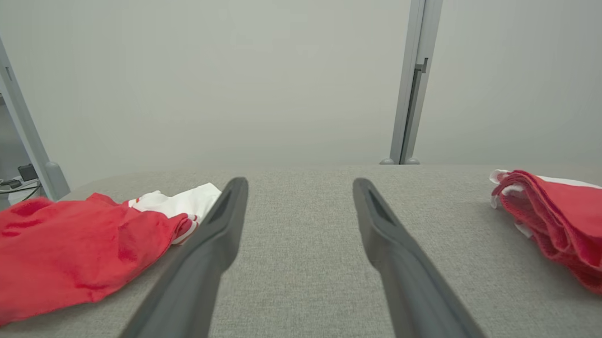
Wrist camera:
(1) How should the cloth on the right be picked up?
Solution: Pinch a layered edge gently.
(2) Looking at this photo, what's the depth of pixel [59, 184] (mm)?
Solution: Its depth is about 814mm.
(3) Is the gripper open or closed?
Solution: Open.
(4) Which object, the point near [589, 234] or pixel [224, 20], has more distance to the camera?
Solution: Pixel [224, 20] sits farther back.
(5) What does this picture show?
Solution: Two dark gripper fingers point over a grey textured surface with red and white cloth on the left and right, in front of a pale wall and metal posts.
